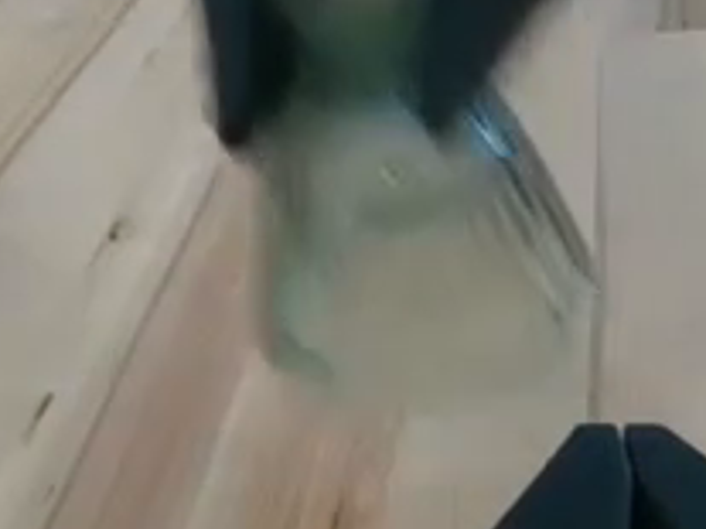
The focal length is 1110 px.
<question>please estimate depth for the spot at pixel (x=458, y=407)
In cm, please.</question>
<answer>27.0</answer>
<question>Which object lies further away from the lens, the spot at pixel (x=80, y=411) or the spot at pixel (x=571, y=472)?</question>
<answer>spot at pixel (x=80, y=411)</answer>
<question>Distance from the spot at pixel (x=458, y=407) to the spot at pixel (x=571, y=472)? In cm, please.</question>
<answer>18.1</answer>
<question>Distance of the spot at pixel (x=49, y=240) from the lens? In cm, please.</question>
<answer>36.9</answer>
<question>is the spot at pixel (x=601, y=196) further away than 20 cm from cam</question>
<answer>yes</answer>
<question>What's the depth to the spot at pixel (x=615, y=278)? In cm, please.</question>
<answer>29.6</answer>
